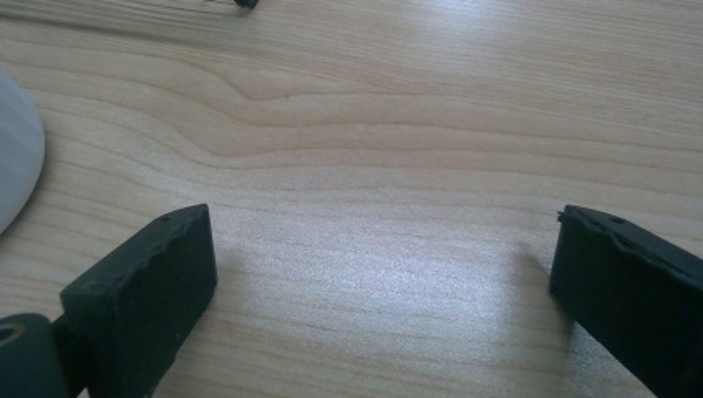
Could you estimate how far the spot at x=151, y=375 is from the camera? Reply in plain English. Somewhere near 6.3 centimetres.
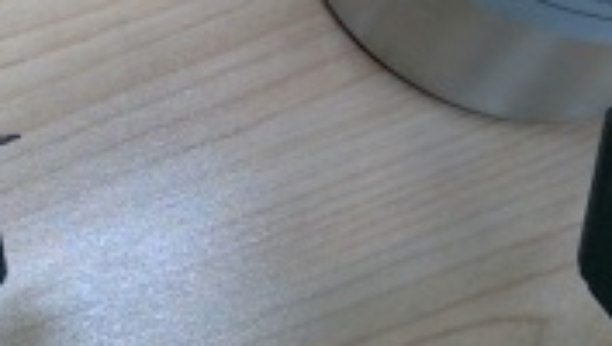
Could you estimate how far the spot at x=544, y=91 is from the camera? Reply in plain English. Somewhere near 14.4 centimetres.
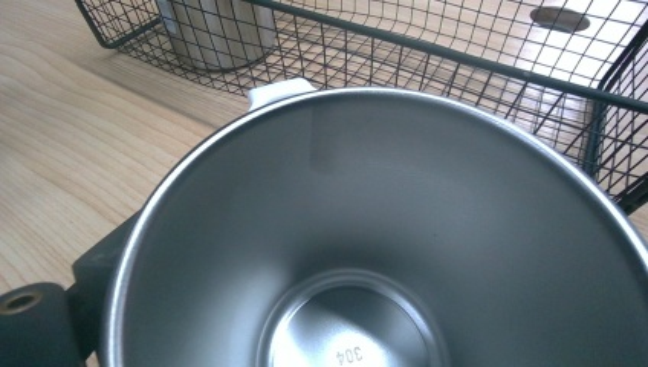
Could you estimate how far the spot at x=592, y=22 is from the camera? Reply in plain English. Somewhere near 30.2 centimetres.
